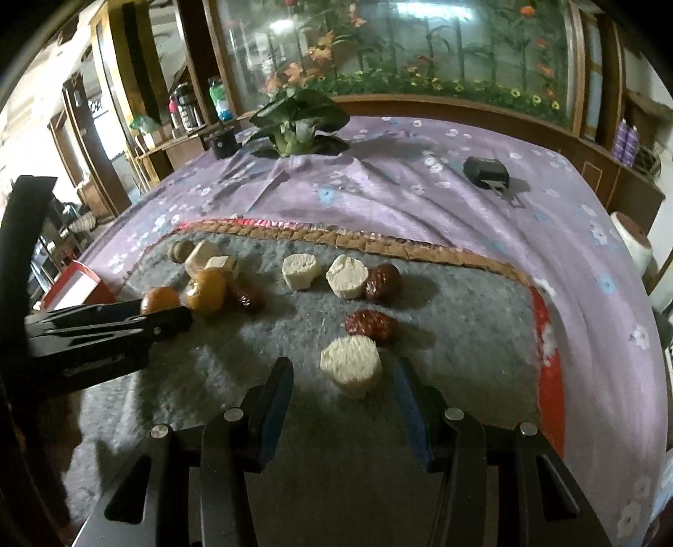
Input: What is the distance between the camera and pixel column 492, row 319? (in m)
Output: 0.138
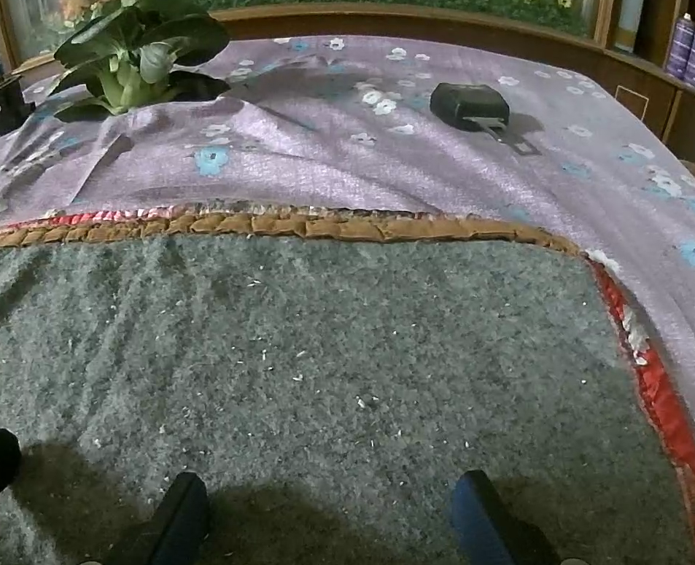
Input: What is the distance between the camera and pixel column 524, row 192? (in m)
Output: 0.240
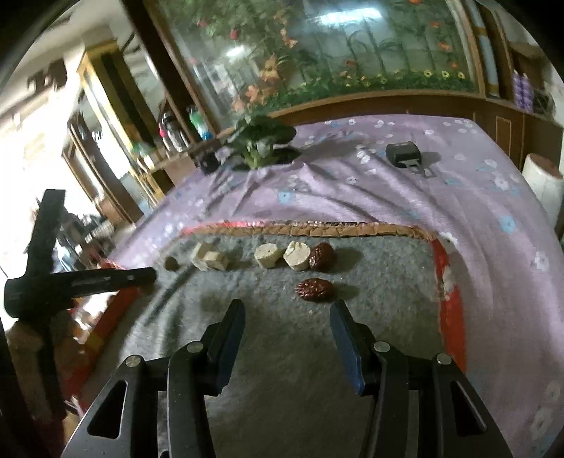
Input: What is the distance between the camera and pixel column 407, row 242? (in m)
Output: 0.167
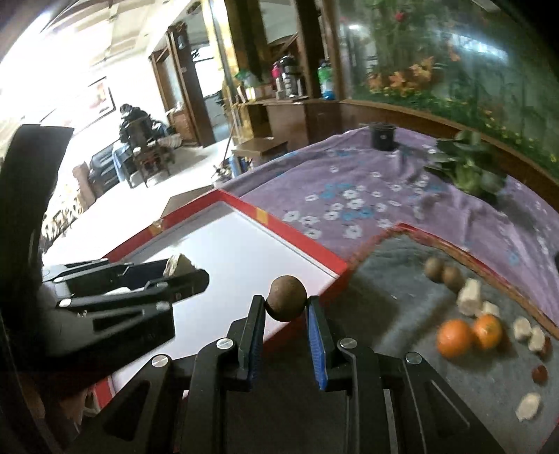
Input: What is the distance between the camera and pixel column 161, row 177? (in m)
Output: 2.678
